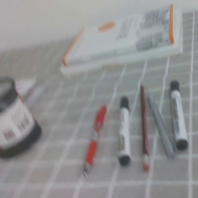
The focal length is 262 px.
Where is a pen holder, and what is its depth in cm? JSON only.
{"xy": [11, 120], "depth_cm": 41.7}
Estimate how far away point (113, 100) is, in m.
0.48
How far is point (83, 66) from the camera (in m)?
0.61
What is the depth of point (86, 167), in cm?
36.1
